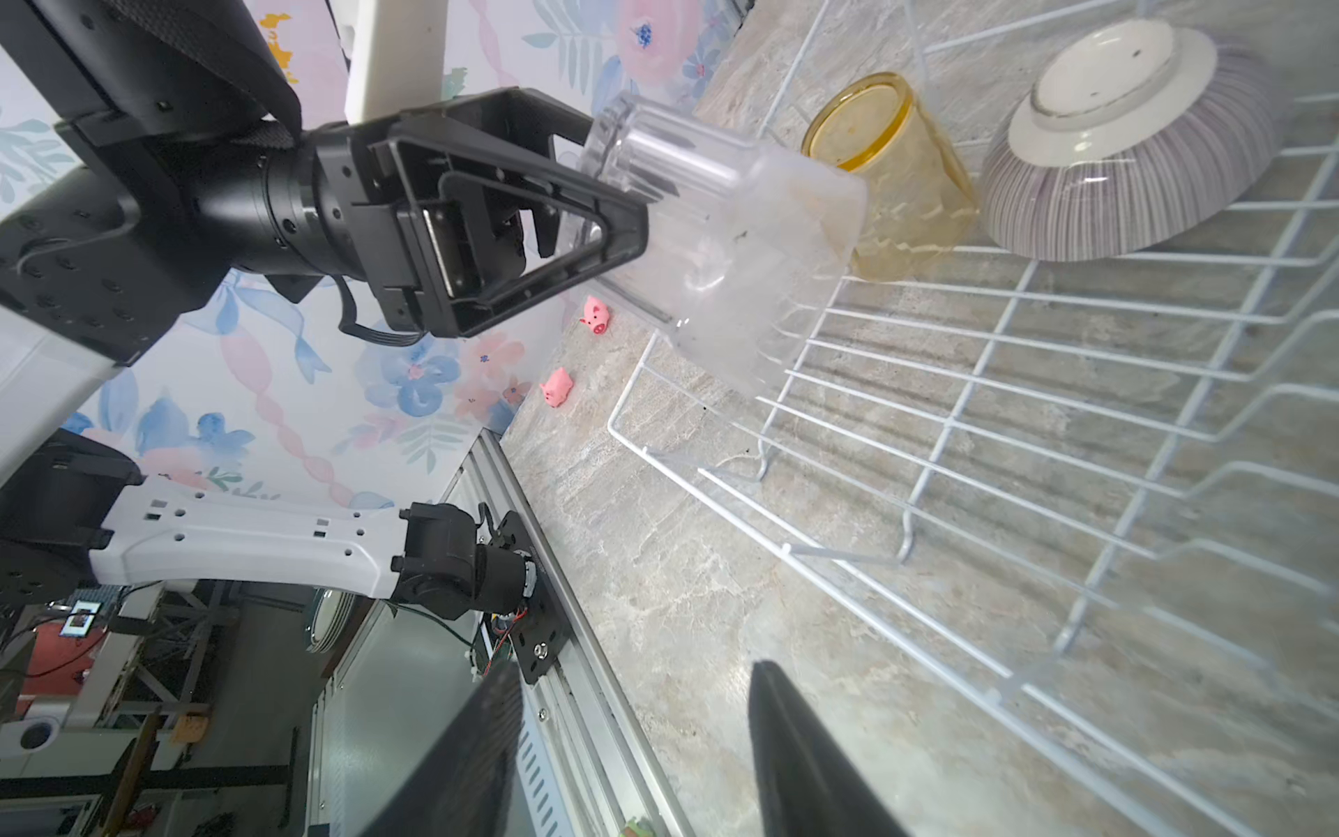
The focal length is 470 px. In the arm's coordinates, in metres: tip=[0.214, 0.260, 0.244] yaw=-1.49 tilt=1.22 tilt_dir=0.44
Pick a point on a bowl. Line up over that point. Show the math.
Bowl: pixel (1141, 137)
Spot straight below the gripper: (948, 729)
Gap right in the picture ≈ 0.165 m
Gap up in the picture ≈ 0.196 m
Picture right, in the arm's axes = (cos(yaw), sin(yaw)) = (cos(-1.49), sin(-1.49)) = (0.081, -0.997)
Picture up, in the arm's axes = (-sin(yaw), cos(yaw)) = (0.997, 0.081)
Move = gap right · picture right + gap up · picture up = 0.165 · (0.081, -0.997) + 0.196 · (0.997, 0.081) = (0.209, -0.149) m
Target = tip + move = (0.214, 0.260) + (0.209, -0.149) = (0.423, 0.111) m
Length of the move = √(0.209² + (-0.149)²) = 0.257 m
Lined up before the move (within 0.02 m)? 0.257 ≥ 0.02, so no
